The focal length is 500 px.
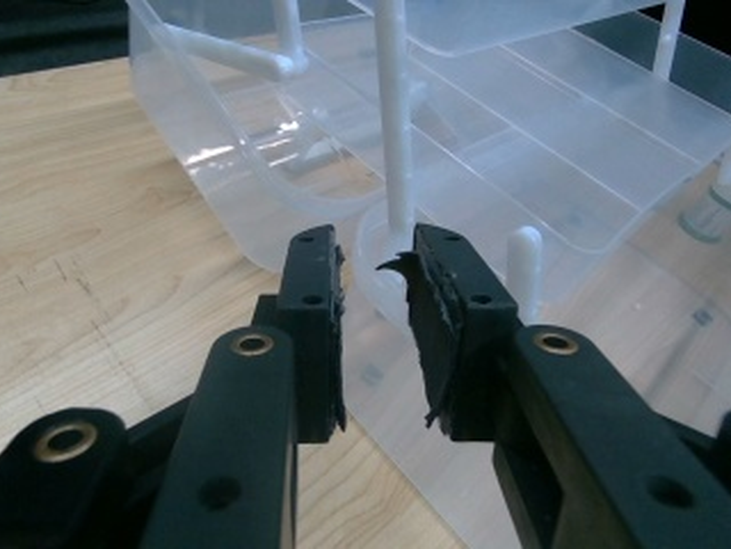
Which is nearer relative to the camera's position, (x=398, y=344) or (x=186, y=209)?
(x=398, y=344)

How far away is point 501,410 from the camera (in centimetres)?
8.3

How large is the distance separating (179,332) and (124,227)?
8.8 cm

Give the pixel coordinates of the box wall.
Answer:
(231,195)

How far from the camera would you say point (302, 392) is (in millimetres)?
85

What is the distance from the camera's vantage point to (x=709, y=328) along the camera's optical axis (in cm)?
38.8

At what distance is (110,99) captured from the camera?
384mm

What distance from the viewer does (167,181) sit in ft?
1.116

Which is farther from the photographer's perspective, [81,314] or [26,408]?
[81,314]

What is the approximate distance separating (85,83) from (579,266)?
0.404m

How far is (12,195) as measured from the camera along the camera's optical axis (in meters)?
0.297

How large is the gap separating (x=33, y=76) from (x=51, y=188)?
0.137 metres

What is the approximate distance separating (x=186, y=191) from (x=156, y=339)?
0.123 metres

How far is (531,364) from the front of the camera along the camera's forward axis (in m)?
0.071

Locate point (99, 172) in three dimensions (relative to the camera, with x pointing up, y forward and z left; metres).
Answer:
(0.070, 0.328, 0.183)

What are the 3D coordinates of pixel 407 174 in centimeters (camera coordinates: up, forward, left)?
(3.6, 18.3, -1.5)

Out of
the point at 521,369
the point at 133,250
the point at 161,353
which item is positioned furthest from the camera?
the point at 133,250

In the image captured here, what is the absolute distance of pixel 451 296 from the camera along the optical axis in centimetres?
8.8
